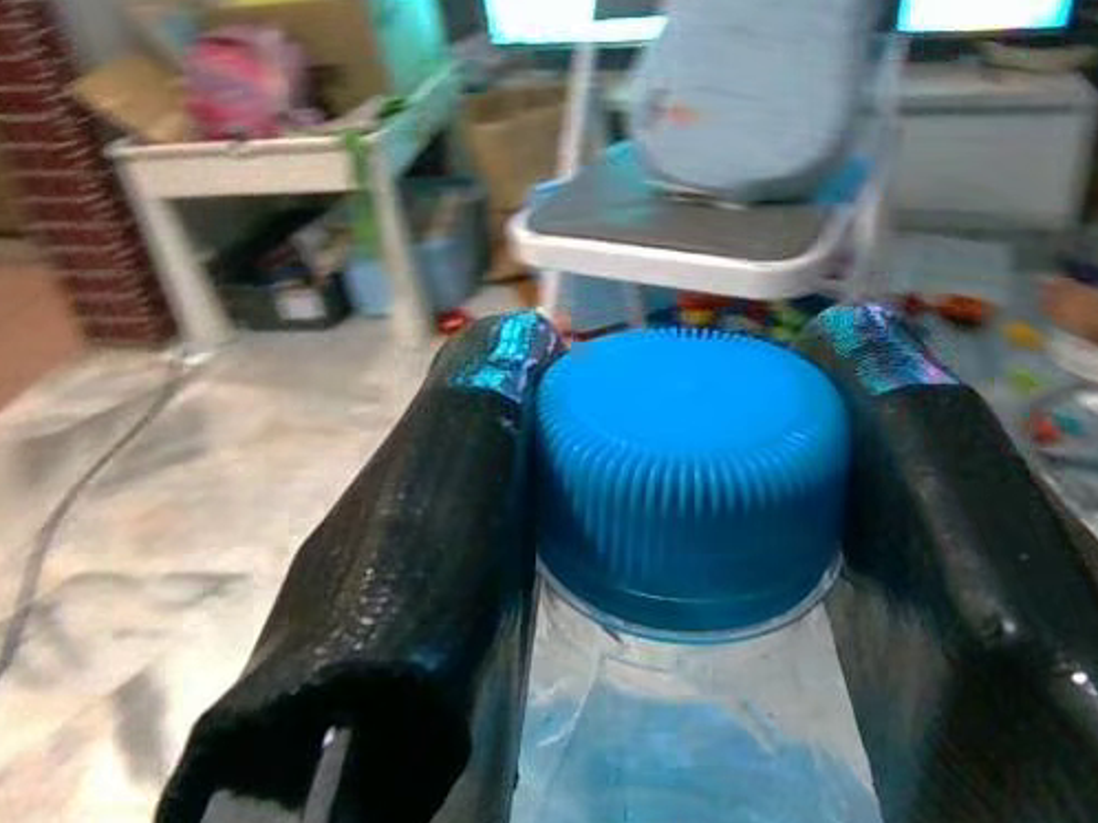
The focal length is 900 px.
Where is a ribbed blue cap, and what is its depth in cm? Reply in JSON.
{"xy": [691, 449], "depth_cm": 7.0}
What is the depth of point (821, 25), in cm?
99.4
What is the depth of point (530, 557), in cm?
7.0
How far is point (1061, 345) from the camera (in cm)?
105.7
